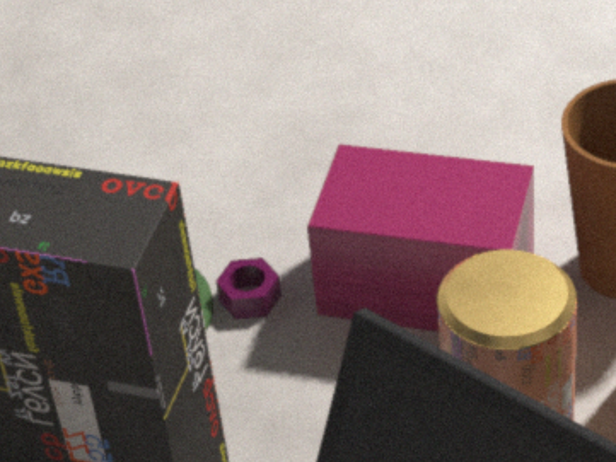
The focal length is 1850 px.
Input: depth from camera for pixel 24,394
(in inches)
Output: Approx. 34.5 in.
Input: Say whether the nut @ 251,299 is located less than 20 in from the camera that shot this. Answer yes or no.
Output: No.
Input: At what distance from the camera does pixel 159,452 appear? (in inches)
Output: Approx. 34.5 in.
Input: Tell me: pixel 58,248 or pixel 202,268, which is nearer the camera?
Output: Pixel 58,248.
Input: Estimate the camera's range to the box @ 410,229. (in inches)
Output: Approx. 39.5 in.
Input: How far away from the viewer does pixel 403,193 sit? (in inches)
Output: Approx. 40.3 in.
